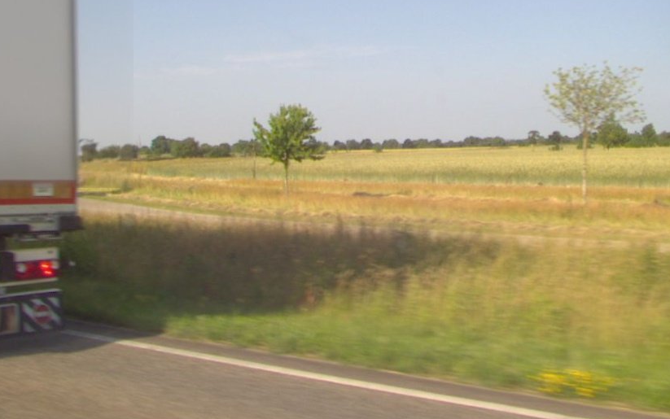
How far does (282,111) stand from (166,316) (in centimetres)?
2993

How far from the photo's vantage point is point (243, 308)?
9.32m

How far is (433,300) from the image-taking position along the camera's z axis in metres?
9.71

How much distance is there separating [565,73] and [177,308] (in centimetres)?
1739

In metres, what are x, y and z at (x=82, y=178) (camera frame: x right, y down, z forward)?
(-2.26, -0.27, 7.32)

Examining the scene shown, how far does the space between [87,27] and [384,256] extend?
558 centimetres

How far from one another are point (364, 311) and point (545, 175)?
4115 cm

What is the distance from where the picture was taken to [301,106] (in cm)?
3577

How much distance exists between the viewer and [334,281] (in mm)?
10592

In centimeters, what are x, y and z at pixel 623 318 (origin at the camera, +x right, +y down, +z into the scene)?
(326, 119, 895)

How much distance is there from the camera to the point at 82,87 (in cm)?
729

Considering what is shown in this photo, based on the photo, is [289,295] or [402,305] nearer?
[402,305]

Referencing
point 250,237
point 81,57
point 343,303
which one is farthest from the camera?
point 250,237

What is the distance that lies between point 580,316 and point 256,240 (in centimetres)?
767

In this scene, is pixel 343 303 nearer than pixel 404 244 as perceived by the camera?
Yes

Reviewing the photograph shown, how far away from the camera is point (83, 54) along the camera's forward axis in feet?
23.9

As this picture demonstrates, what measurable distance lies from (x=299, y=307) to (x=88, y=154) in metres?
3.21

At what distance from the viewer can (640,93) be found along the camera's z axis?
23.1m

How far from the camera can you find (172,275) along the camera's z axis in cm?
1121

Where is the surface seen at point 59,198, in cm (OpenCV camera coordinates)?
(-239, -10, 712)

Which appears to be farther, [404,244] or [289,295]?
[404,244]

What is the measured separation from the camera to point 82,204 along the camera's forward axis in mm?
7360

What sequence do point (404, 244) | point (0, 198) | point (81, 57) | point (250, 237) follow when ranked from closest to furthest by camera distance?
point (0, 198)
point (81, 57)
point (404, 244)
point (250, 237)
